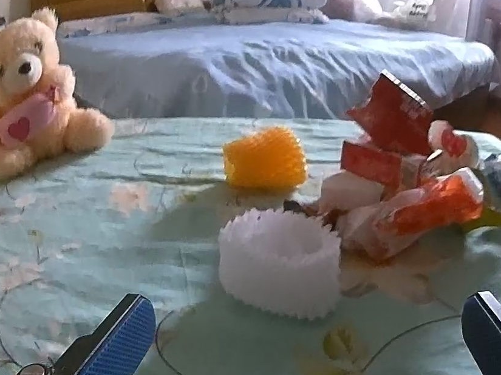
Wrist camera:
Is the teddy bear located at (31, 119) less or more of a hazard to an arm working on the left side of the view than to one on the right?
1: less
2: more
2
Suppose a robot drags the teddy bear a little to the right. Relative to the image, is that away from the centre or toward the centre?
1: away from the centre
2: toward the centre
2
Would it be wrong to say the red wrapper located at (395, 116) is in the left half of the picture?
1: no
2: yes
2
